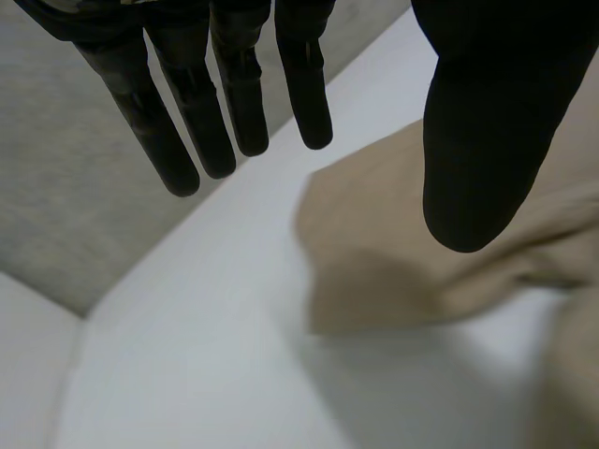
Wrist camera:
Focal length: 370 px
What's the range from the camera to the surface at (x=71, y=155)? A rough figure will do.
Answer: About 60 cm.
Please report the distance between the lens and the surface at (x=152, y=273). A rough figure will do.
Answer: Somewhere near 62 cm.
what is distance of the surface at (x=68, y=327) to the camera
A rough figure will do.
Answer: That's 62 cm.
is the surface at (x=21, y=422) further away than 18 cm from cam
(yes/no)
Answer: yes
